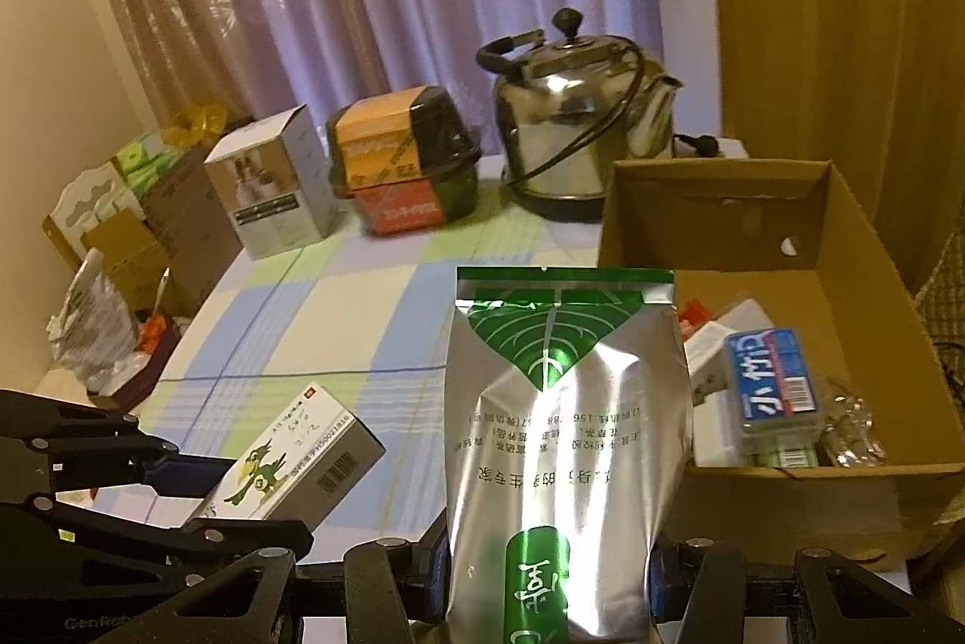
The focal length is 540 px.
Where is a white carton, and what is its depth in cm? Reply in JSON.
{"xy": [272, 188], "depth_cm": 64.3}
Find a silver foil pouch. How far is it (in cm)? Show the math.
Location: (567, 409)
Endpoints: (445, 466), (683, 469)
Span in pixels = √((683 - 445)² + (469 - 466)²) = 238 px
Real span ≈ 5.6 cm
Depth = focal length × real span / span in pixels = 540 × 5.6 / 238 = 12.7 cm
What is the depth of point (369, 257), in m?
0.669
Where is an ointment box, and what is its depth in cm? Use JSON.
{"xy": [294, 461], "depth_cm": 19.4}
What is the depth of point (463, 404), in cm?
13.6
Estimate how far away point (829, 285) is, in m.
0.464
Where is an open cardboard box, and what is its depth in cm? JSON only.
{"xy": [817, 496], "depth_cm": 23.8}
